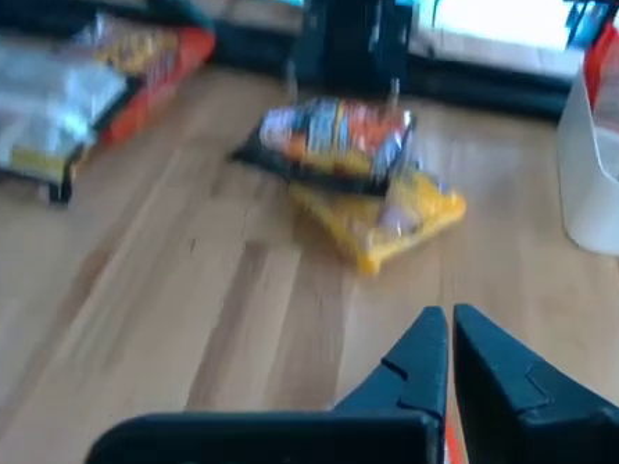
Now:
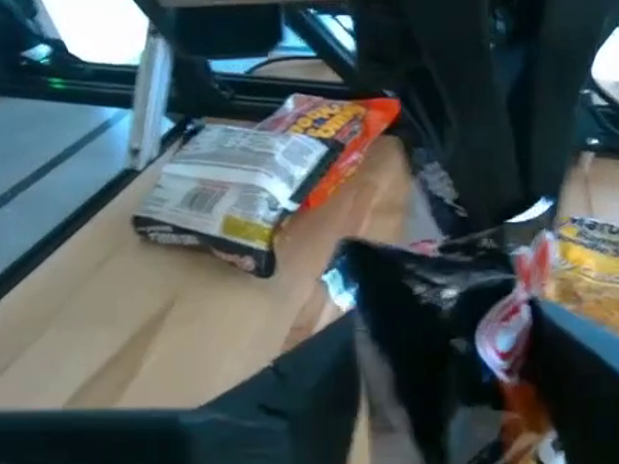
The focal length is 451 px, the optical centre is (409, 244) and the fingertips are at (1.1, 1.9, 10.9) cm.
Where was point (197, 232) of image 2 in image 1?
out of view
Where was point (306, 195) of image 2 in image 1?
[108, 127]
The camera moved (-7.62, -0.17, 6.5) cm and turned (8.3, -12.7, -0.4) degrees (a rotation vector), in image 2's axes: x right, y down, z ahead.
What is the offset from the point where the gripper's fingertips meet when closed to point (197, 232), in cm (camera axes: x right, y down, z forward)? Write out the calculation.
Same point in image 1: out of view, so can't triangulate
Depth ≈ 32.0 cm
Right of the camera = (x - centre x) · depth / focal length = (197 - 409) · 32.0 / 451 = -15.0 cm
Down from the camera = (y - centre y) · depth / focal length = (232 - 244) · 32.0 / 451 = -0.9 cm
Offset = (right, down, depth) - fingertips = (-15.0, -0.9, 32.0) - (1.1, 1.9, 10.9) = (-16.1, -2.8, 21.1) cm
If I closed now, would that point be between the fingertips? no
